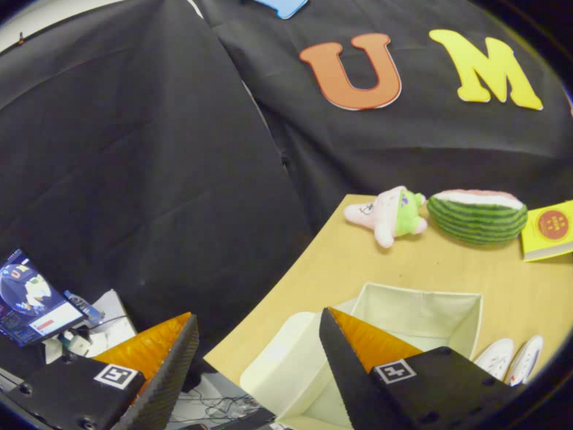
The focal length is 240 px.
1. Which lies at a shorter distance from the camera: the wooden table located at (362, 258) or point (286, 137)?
The wooden table located at (362, 258) and point (286, 137) differ in depth, and the closer of them is the wooden table located at (362, 258).
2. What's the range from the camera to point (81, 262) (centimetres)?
Point (81, 262) lies at roughly 64.6 cm from the camera.
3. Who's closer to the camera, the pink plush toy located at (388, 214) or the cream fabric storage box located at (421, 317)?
Between the pink plush toy located at (388, 214) and the cream fabric storage box located at (421, 317), the one that comes first in depth is the cream fabric storage box.
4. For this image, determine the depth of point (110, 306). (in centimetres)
Point (110, 306) lies at roughly 67.9 cm from the camera.
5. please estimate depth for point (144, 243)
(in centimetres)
The z-distance from the camera to point (144, 243) is 78.4 cm.
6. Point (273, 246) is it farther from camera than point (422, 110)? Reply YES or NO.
YES
